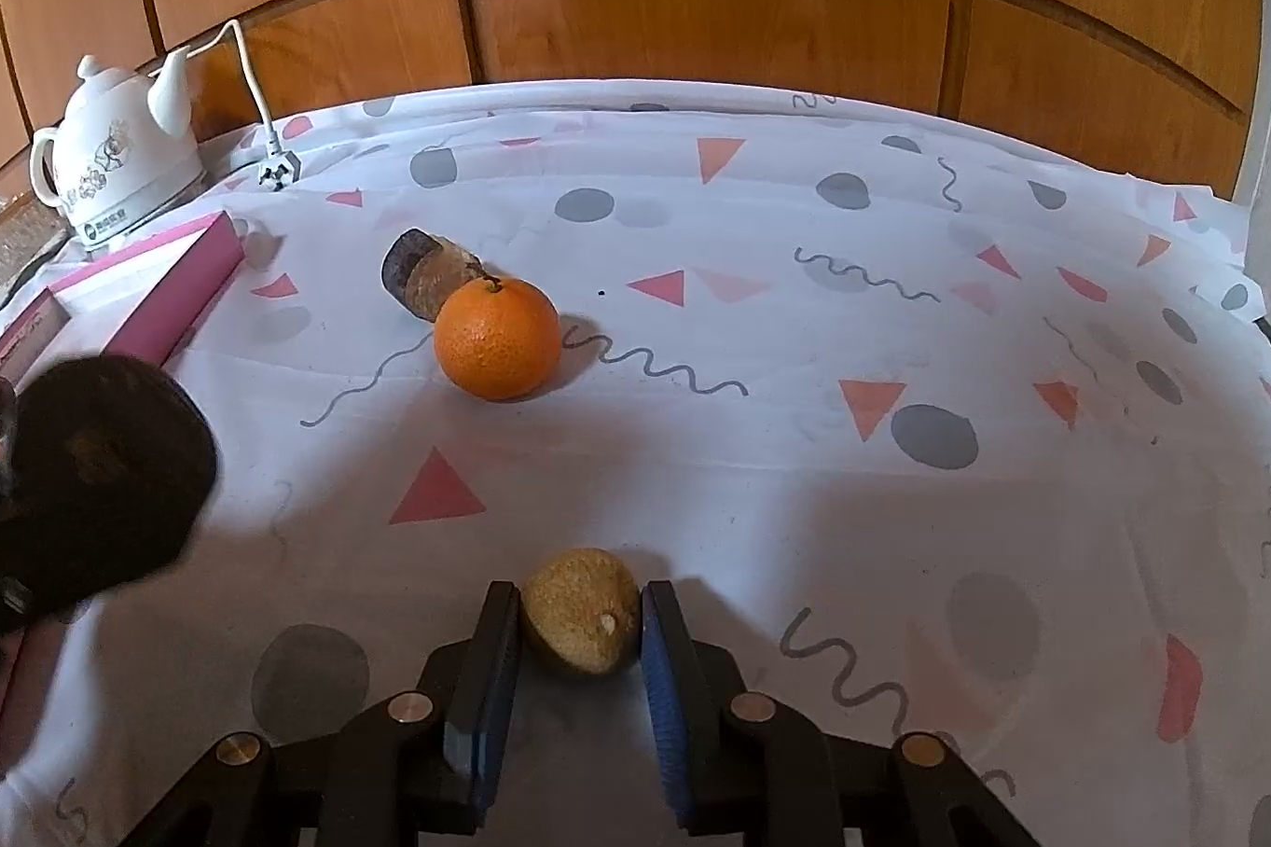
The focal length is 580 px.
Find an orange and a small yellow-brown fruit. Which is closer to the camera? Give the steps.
Orange: pixel (495, 326), depth ≈ 16.6 cm
Small yellow-brown fruit: pixel (583, 591), depth ≈ 11.2 cm
Comparison: 11.2 < 16.6
Closer to the camera: small yellow-brown fruit
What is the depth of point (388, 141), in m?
0.403
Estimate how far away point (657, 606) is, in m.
0.107
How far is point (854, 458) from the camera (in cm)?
15.4
